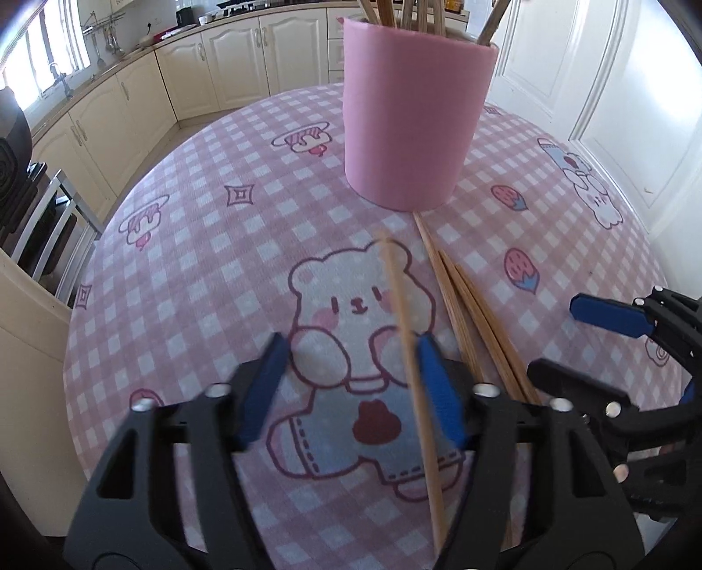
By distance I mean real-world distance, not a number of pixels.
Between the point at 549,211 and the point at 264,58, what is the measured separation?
5.861ft

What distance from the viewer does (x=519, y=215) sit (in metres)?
0.167

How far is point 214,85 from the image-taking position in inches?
52.81

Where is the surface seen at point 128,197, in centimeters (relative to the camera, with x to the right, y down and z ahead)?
(-20.8, -6.8, 18.0)

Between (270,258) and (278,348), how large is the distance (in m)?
0.058

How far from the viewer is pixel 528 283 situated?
0.139 metres

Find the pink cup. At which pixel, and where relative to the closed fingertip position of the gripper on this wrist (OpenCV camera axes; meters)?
[413,110], offset (0.027, -0.108, -0.024)

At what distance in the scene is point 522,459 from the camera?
88mm

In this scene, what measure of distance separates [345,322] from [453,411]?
6.8 centimetres

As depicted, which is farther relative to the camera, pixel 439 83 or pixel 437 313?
pixel 437 313

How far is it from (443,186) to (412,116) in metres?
0.056

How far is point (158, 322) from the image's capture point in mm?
123

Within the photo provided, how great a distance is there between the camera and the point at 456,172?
150 mm

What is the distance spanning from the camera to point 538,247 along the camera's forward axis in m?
0.153

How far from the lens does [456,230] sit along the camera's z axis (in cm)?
15.8

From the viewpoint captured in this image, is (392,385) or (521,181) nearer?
(392,385)

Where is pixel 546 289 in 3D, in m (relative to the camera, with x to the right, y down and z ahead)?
(0.118, 0.012, 0.137)
